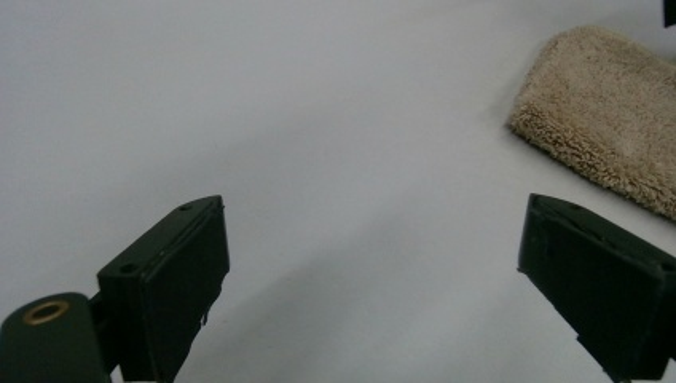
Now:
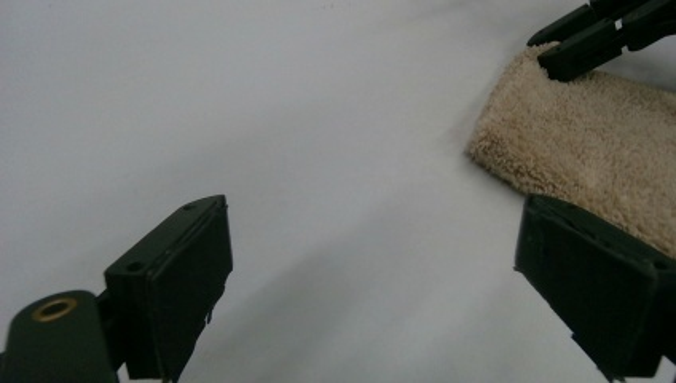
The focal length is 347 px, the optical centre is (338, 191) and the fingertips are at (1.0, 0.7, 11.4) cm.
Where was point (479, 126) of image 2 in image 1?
[519, 101]
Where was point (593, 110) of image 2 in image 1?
[627, 90]
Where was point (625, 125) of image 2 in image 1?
[658, 102]
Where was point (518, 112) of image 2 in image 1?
[557, 88]
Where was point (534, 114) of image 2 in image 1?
[572, 90]
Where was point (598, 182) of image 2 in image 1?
[634, 151]
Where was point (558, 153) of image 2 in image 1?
[596, 125]
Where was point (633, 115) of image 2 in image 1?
[666, 94]
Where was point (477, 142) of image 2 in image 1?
[518, 115]
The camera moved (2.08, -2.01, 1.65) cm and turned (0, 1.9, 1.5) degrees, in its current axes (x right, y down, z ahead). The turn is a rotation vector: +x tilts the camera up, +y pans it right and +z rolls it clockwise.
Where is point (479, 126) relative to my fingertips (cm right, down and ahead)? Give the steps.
In image 1: (519, 101)
Lens distortion: small
Corrected for the turn = (519, 101) rotated by (0, -1.9, -1.5) degrees = (502, 98)
Shift in y = 98 - 126 = -28 px
Pixels from centre = 98 - 191 = -93 px
Depth = (focal length * move down - pixels from centre * move ahead) / shift = (347 * (-2.01) - (-93) * 1.65) / (-28) = (-697.47 - (-153.45)) / (-28) = -544.02 / (-28) = 19.4 cm
Right of the camera = (x - centre x) * depth / focal length = (479 - 338) * 19.4 / 347 = 7.9 cm
Down from the camera = (y - centre y) * depth / focal length = (126 - 191) * 19.4 / 347 = -3.6 cm
Offset = (right, down, depth) - fingertips = (7.9, -3.6, 19.4) - (1.0, 0.7, 11.4) = (6.9, -4.3, 8.0) cm
Would the fingertips close on that exact spot? no
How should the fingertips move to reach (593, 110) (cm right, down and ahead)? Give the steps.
In image 1: (627, 90)
Lens distortion: small
Corrected for the turn = (627, 90) rotated by (0, -1.9, -1.5) degrees = (605, 85)
Shift in y = 85 - 110 = -25 px
Pixels from centre = 85 - 191 = -106 px
Depth = (focal length * move down - pixels from centre * move ahead) / shift = (347 * (-2.01) - (-106) * 1.65) / (-25) = (-697.47 - (-174.9)) / (-25) = -522.57 / (-25) = 20.9 cm
Right of the camera: about 15.6 cm
Down from the camera: about -4.9 cm
Offset = (right, down, depth) - fingertips = (15.6, -4.9, 20.9) - (1.0, 0.7, 11.4) = (14.6, -5.6, 9.5) cm
Would the fingertips close on that exact spot? no
